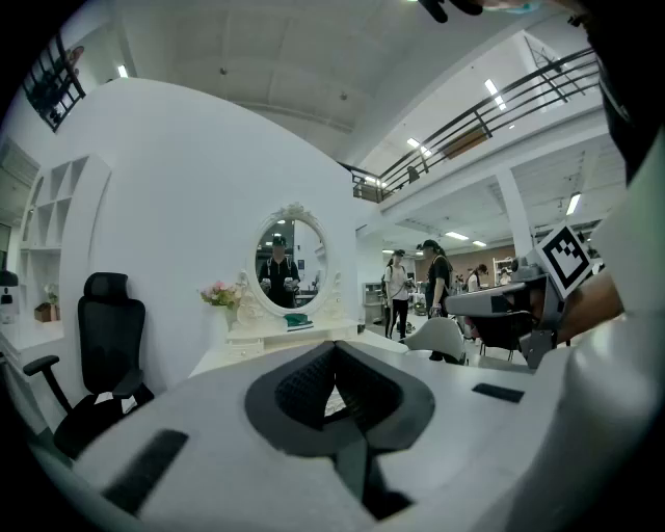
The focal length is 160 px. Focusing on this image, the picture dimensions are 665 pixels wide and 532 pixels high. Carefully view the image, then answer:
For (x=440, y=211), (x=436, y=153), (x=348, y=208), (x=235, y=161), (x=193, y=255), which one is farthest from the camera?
(x=440, y=211)

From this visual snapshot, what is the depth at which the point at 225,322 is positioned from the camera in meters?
0.696

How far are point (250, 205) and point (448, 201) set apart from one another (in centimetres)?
346.6

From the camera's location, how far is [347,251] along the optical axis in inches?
45.25

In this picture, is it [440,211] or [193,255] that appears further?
[440,211]

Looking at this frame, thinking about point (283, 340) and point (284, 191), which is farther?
point (284, 191)

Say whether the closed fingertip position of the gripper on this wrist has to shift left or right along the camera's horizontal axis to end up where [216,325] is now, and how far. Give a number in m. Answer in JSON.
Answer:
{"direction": "left", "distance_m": 0.595}

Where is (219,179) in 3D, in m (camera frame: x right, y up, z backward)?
(-0.727, 0.551, -0.803)

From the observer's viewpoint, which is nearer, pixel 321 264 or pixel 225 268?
pixel 225 268

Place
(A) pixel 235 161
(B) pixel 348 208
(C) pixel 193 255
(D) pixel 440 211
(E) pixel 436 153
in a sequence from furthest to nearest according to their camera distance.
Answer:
1. (D) pixel 440 211
2. (E) pixel 436 153
3. (B) pixel 348 208
4. (A) pixel 235 161
5. (C) pixel 193 255

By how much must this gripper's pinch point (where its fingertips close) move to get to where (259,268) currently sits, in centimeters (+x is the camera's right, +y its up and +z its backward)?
(-44.8, 3.2, -77.1)

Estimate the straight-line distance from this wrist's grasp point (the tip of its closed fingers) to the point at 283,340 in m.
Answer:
0.810

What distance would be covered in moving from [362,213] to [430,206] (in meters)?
1.650

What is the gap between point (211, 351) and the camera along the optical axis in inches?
24.64

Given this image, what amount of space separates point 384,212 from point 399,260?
1.614 meters

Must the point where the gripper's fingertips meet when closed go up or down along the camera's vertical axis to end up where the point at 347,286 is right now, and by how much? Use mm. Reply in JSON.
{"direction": "down", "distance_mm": 99}

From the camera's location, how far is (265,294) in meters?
0.873

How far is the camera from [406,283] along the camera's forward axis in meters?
2.641

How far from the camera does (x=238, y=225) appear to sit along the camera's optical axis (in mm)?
830

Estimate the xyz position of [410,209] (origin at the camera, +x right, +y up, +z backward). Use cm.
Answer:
(167.6, 120.2, -308.1)

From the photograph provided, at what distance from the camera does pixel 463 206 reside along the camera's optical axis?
2.800 m

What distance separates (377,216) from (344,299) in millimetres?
3269

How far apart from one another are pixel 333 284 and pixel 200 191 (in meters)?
1.048

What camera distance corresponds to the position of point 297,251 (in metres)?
1.007

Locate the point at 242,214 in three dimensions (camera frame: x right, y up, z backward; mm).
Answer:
(-547, 305, -847)

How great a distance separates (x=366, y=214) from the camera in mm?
3884

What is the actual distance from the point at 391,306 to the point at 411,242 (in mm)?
3167
